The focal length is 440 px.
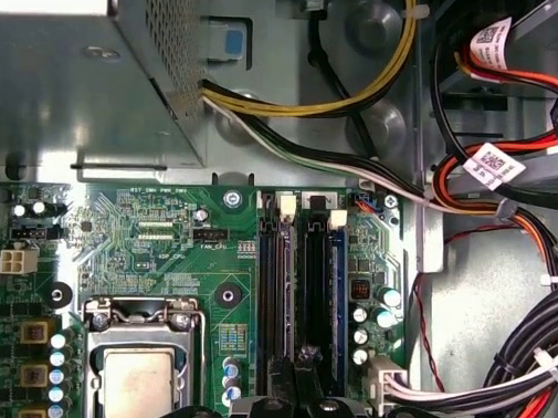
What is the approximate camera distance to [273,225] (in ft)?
0.647

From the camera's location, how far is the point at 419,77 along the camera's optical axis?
0.715ft

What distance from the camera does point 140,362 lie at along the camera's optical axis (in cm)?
18.7

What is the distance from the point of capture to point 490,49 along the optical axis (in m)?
0.152

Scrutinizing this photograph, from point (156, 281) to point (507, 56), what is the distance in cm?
16.9

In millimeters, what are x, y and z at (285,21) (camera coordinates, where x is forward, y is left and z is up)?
(216, -3, 94)

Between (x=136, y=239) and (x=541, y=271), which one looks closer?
(x=136, y=239)

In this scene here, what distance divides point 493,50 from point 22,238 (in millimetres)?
202

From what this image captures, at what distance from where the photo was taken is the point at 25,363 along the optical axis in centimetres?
18.6

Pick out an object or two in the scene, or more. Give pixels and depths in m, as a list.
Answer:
- square silver processor socket (138, 382): 0.186 m

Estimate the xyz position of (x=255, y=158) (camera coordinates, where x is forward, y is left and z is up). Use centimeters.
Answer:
(21.0, 1.1, 2.4)

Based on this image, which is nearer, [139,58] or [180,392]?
[139,58]

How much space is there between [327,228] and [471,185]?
0.197 ft

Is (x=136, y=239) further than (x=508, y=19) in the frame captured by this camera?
Yes

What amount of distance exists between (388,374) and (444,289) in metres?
0.064

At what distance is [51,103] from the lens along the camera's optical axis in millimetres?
100

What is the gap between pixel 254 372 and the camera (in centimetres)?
19.7

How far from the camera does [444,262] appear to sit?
0.730ft
